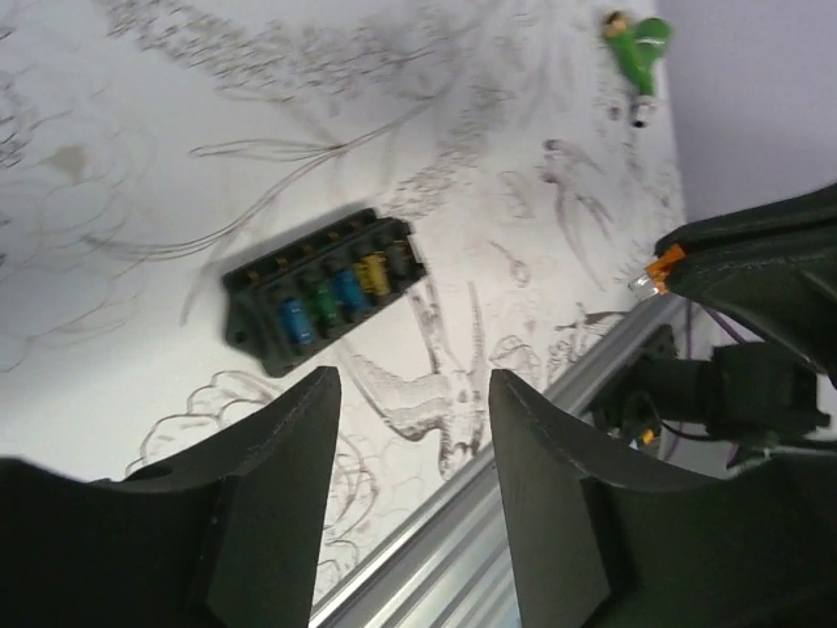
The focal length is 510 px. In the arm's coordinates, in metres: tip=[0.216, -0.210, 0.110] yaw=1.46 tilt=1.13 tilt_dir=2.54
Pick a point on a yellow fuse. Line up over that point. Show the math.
Yellow fuse: at (375, 271)
Where the gripper would land: (232, 363)
Gap right in the picture ≈ 0.053 m
Gap up in the picture ≈ 0.043 m
Picture right, in the arm's axes = (cos(yaw), sin(yaw)) = (cos(1.46), sin(1.46)) = (0.111, 0.994)
Picture up, in the arm's axes = (-sin(yaw), cos(yaw)) = (-0.994, 0.111)
Move = gap right × picture right + gap up × picture up = 0.053 × (0.111, 0.994) + 0.043 × (-0.994, 0.111) = (-0.037, 0.057) m
Goal = tip + move = (0.216, -0.210) + (-0.037, 0.057) = (0.179, -0.153) m
Length of the move = √((-0.037)² + 0.057²) = 0.068 m
Lined up before moving (within 0.02 m)? 0.068 ≥ 0.02, so no
